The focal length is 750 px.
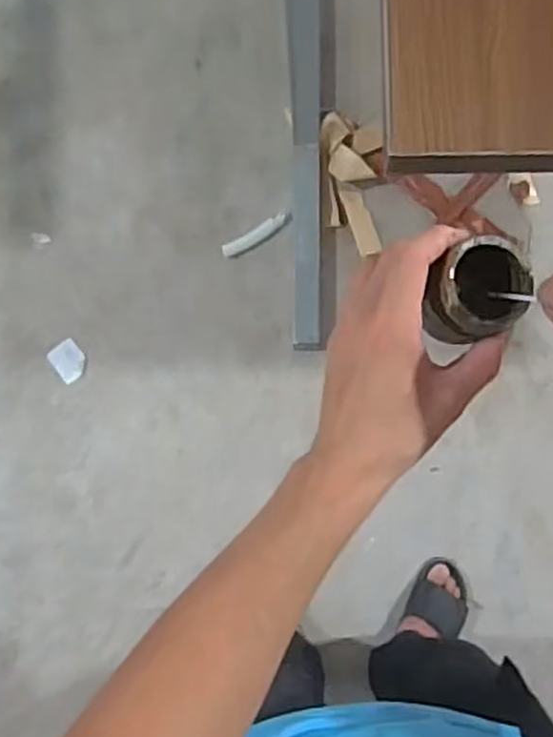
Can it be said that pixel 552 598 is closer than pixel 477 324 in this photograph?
No

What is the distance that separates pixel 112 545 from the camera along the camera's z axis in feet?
4.752

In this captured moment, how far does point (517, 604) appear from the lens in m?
1.388

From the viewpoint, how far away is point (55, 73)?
5.260 ft

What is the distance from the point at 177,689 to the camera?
1.217ft

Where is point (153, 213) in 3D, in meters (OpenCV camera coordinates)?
(-0.245, -0.313, 1.522)

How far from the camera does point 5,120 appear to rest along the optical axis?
1608 millimetres

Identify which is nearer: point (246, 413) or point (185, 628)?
point (185, 628)

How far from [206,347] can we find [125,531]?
1.261ft

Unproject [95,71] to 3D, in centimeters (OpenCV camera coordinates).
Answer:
(-37.6, -62.3, 159.2)

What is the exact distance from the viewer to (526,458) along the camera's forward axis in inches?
56.59

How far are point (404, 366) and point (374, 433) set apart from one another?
0.128ft

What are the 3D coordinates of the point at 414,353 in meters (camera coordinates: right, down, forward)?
(0.074, -0.008, 0.395)

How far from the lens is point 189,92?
1572 mm

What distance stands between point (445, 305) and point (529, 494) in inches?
44.94

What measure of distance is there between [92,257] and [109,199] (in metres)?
0.138

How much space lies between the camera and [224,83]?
5.134ft

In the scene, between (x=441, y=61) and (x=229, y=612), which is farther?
(x=441, y=61)

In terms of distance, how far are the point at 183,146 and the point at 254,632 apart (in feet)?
4.405

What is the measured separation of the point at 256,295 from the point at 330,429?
3.410 ft

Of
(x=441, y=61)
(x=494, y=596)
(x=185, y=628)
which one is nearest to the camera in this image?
(x=185, y=628)

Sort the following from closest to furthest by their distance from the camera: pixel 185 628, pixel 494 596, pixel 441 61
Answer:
pixel 185 628
pixel 441 61
pixel 494 596

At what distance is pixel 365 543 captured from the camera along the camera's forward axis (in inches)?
55.51
